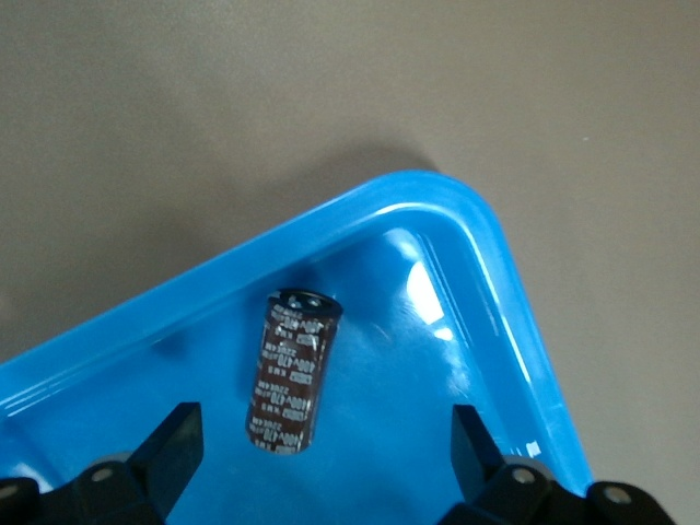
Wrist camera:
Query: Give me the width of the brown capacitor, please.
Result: Maybe 2.6 centimetres.
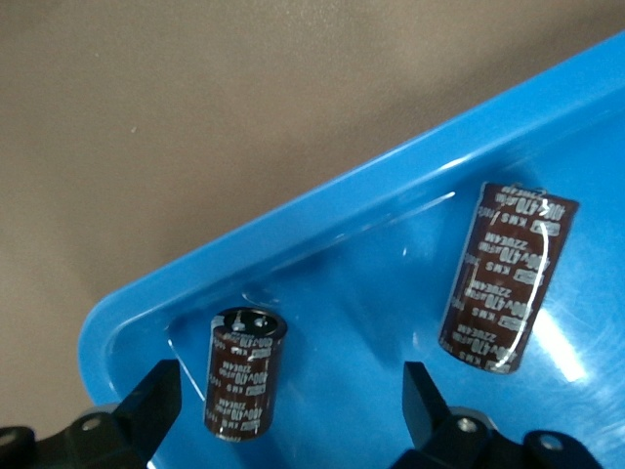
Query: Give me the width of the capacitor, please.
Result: Maybe 2.7 centimetres.
